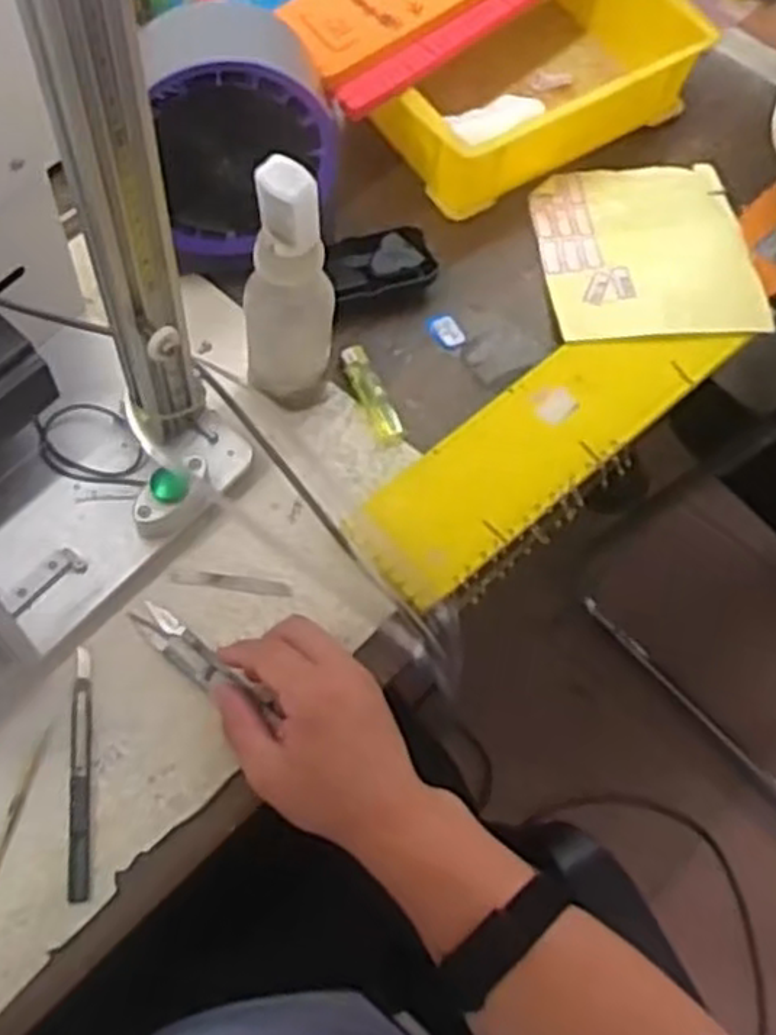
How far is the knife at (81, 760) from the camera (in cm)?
55.9
